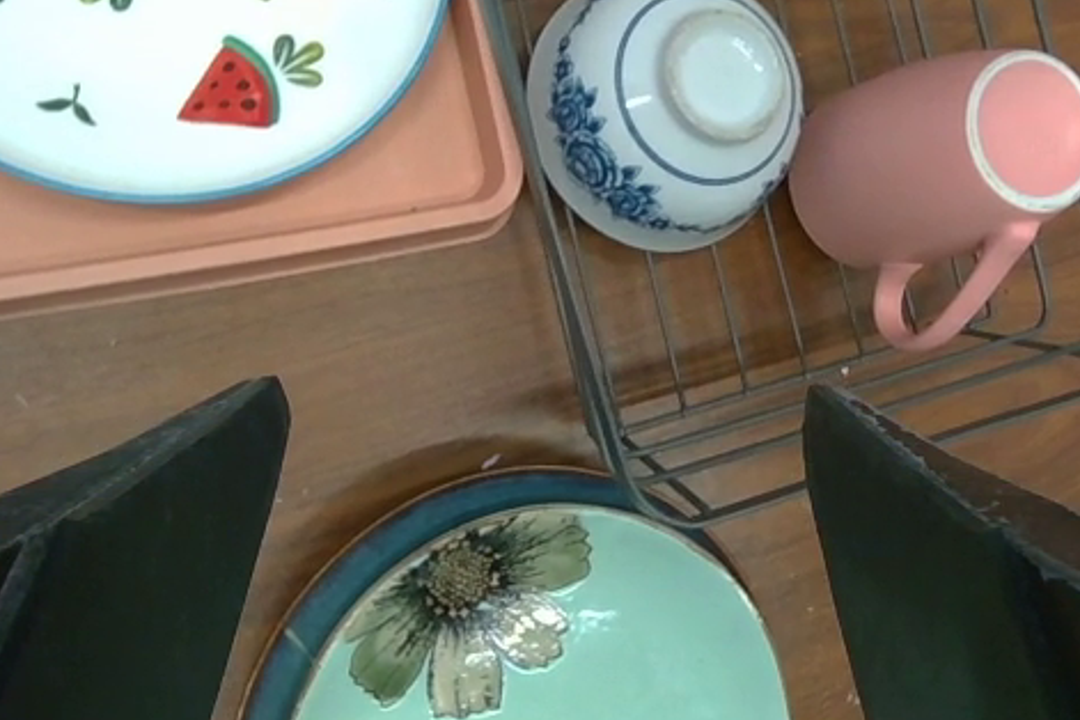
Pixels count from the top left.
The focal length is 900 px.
Hey, can you tell me if the pink mug is narrower than 6 inches?
Yes

For a robot that picked up the small blue-and-white bowl located at <663, 74>, which way would it carry it to reach the pink mug, left or right in the frame?
Right

Tell me the move, in the camera's own directions (left/right, up/down, forward/back), that brings the pink mug located at <950, 154> to where the plate located at <517, 636> is. [inches] Round it.
Left by 6 inches, down by 7 inches, forward by 1 inch

To bring the plate located at <517, 636> over to the small blue-and-white bowl located at <663, 74>, does the robot need to move it down or up in the image?
Up

